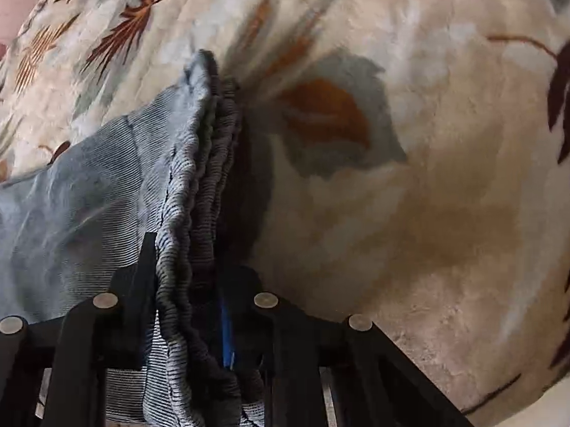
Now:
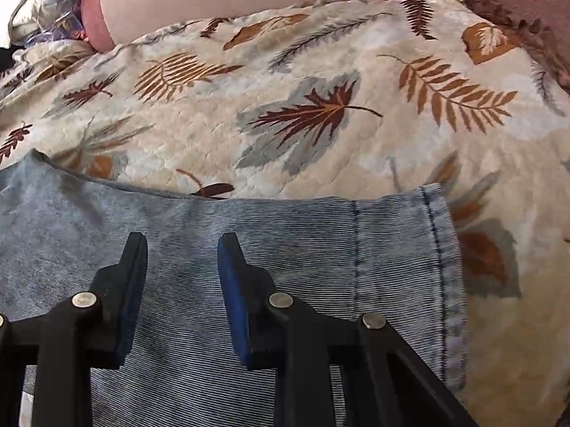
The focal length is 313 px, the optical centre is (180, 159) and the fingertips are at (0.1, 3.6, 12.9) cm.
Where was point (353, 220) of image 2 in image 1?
[132, 136]
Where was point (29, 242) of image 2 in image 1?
out of view
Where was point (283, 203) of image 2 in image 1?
[79, 145]
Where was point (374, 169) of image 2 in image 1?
[173, 58]
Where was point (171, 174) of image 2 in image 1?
[36, 152]
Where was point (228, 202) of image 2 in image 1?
[56, 161]
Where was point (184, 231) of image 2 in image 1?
[36, 203]
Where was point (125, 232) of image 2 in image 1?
[12, 223]
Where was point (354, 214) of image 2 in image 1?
[130, 130]
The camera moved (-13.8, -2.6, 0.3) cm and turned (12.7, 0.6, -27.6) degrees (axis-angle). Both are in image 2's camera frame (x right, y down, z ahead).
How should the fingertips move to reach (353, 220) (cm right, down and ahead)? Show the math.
Same point in image 1: (132, 136)
Lens distortion: too large to triangulate
Estimated depth ≈ 17.1 cm
Right of the camera ≈ 10.8 cm
Down from the camera ≈ 3.8 cm
From the fingertips = (right, down, depth) - fingertips = (10.8, 3.8, 17.1) - (0.1, 3.6, 12.9) = (10.7, 0.2, 4.2) cm
Is that point where the fingertips would close? no
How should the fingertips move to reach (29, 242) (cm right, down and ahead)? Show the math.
Same point in image 1: out of view, so can't triangulate
Estimated depth ≈ 25.5 cm
Right of the camera ≈ -13.8 cm
Down from the camera ≈ 7.6 cm
From the fingertips = (right, down, depth) - fingertips = (-13.8, 7.6, 25.5) - (0.1, 3.6, 12.9) = (-13.9, 4.0, 12.6) cm
Is that point where the fingertips would close? no
